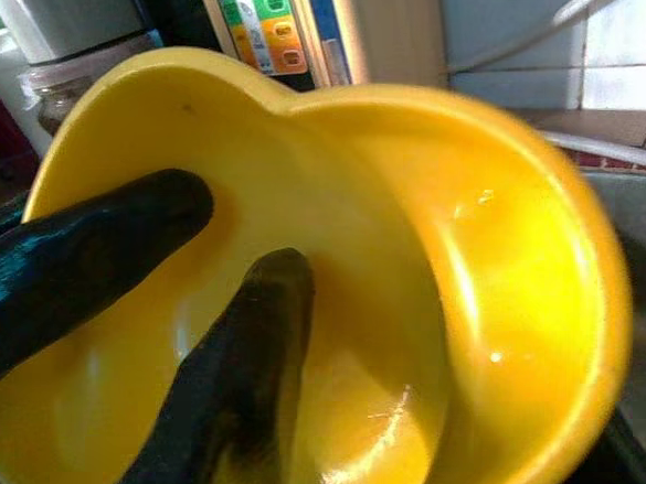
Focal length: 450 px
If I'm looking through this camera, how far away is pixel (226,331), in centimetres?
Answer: About 6.9 cm.
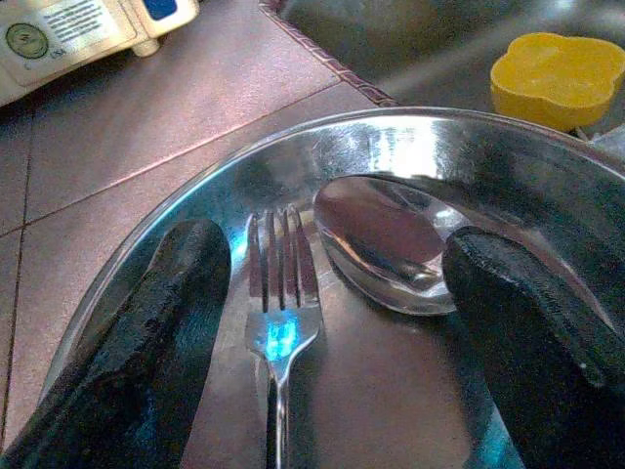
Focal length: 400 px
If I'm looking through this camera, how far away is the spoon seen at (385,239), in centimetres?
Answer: About 12.7 cm.
